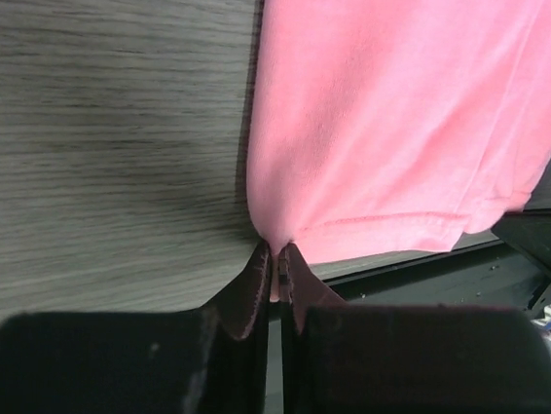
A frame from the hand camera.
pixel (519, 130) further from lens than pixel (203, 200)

Yes.

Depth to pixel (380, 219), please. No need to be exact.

166 mm.

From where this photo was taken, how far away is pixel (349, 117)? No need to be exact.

130 mm.

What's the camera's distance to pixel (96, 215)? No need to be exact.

115 mm.

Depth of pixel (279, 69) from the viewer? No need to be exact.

112 mm.

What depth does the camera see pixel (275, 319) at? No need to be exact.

181 mm.

